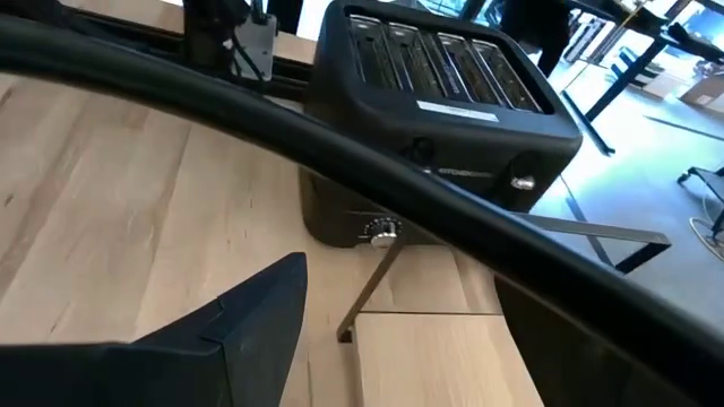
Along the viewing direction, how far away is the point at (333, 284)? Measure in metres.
~0.359 m
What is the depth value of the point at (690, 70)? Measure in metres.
~3.482 m
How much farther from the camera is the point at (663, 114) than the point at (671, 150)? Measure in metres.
~0.491 m
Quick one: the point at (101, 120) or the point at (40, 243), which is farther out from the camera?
the point at (101, 120)
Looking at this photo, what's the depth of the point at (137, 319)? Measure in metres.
~0.283 m
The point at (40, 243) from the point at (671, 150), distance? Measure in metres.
~3.997 m
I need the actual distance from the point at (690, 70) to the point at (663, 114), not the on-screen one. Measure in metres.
~0.452 m
